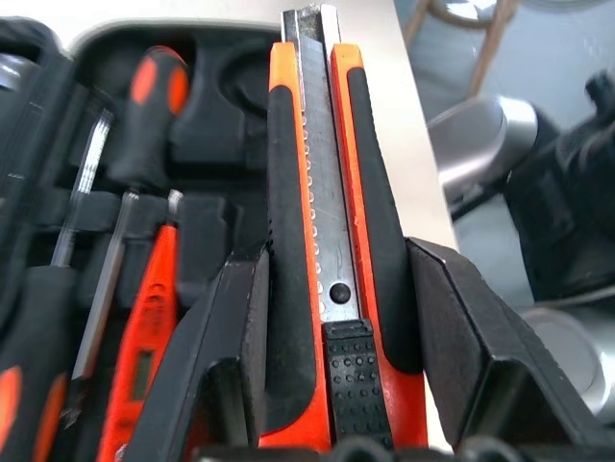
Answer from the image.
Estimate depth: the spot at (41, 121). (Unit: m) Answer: Maybe 0.175 m.
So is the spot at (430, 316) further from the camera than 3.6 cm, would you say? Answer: Yes
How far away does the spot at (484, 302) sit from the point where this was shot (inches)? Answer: Its depth is about 2.6 in.
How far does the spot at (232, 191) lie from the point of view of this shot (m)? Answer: About 0.183 m.
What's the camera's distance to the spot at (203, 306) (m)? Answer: That's 0.068 m.
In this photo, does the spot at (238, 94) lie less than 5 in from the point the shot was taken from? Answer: No
